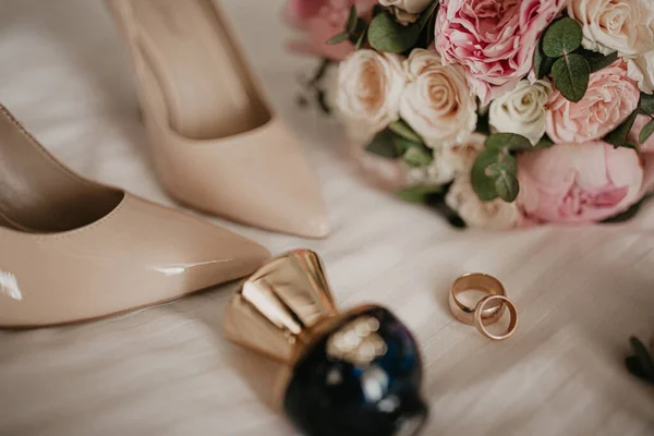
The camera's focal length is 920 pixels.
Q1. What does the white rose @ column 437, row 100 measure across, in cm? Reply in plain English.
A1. Close to 4.4 centimeters.

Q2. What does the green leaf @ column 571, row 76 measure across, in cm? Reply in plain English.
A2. Close to 2.6 centimeters.

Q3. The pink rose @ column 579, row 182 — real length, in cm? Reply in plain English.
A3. Around 7.5 centimeters, longest side.

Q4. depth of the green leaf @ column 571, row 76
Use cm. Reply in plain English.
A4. 51.0 centimeters from the camera.

